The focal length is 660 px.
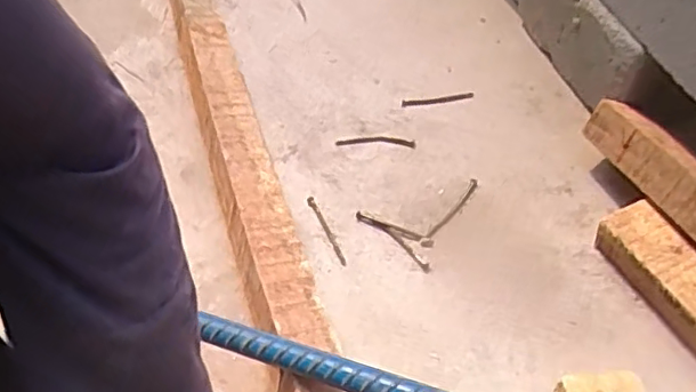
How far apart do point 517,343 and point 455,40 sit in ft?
1.308

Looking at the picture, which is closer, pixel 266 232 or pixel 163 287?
pixel 163 287

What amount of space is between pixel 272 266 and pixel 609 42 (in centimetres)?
36.6

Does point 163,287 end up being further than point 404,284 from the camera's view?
No

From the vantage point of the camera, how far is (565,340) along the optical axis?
507mm

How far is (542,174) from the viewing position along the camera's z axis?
24.18 inches

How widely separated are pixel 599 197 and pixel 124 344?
471 mm

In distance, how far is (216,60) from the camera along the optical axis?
2.215 ft

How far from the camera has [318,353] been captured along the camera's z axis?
424mm

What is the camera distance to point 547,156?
624 mm

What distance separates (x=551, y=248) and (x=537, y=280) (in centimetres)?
3.4

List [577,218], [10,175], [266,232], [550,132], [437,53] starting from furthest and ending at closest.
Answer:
1. [437,53]
2. [550,132]
3. [577,218]
4. [266,232]
5. [10,175]

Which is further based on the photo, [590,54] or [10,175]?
[590,54]

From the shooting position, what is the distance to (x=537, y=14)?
29.05 inches

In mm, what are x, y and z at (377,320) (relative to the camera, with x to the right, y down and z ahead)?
(24, 101, 532)

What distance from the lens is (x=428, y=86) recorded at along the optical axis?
699 mm

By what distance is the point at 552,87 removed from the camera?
0.690 metres

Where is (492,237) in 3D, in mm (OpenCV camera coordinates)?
(126, 36, 573)

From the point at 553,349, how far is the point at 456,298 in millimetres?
85

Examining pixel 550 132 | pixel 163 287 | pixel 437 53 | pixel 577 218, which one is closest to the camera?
pixel 163 287

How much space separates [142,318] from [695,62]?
45.3cm

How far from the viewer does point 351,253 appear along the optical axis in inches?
22.58

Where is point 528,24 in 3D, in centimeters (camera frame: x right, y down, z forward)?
(20.7, -19.6, 75.9)
